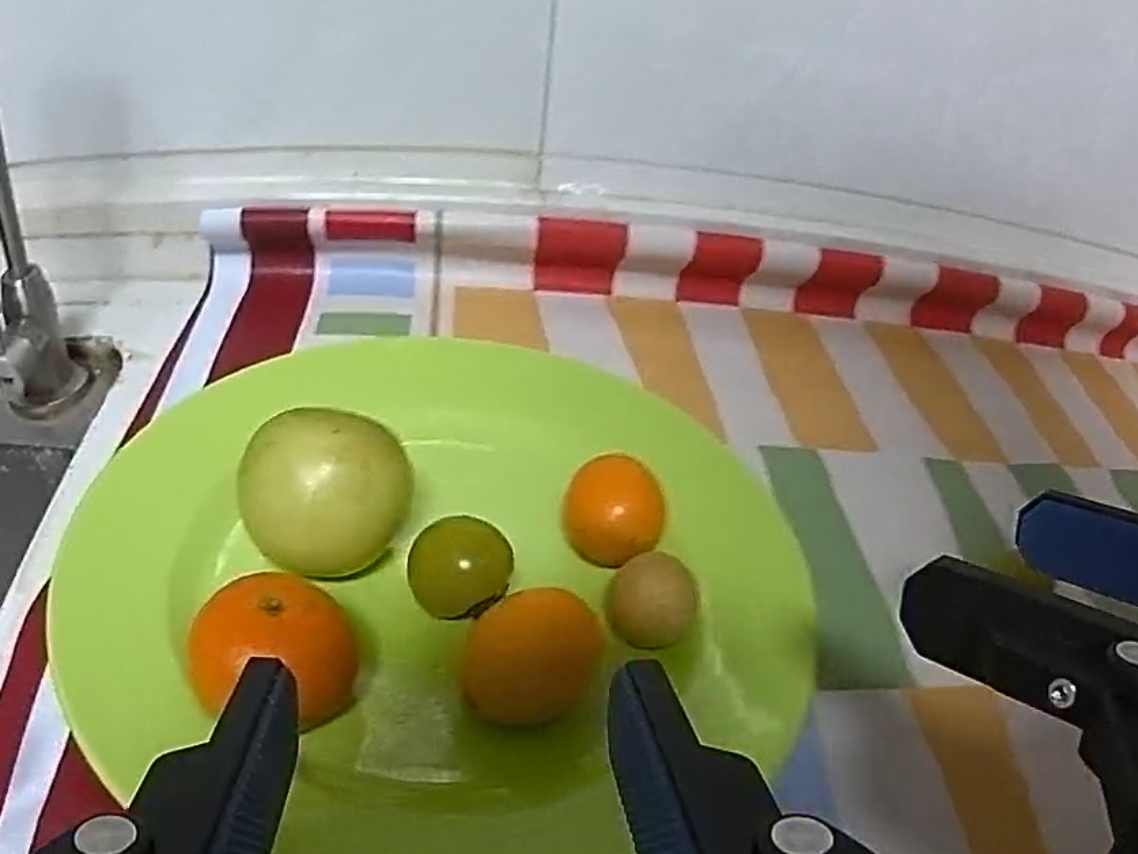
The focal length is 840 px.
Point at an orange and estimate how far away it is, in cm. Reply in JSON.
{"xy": [261, 613], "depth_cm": 19.0}
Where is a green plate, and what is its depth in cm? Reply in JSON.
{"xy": [428, 823], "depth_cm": 18.0}
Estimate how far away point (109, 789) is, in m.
0.171
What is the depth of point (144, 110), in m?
0.355
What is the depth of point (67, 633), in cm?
20.5
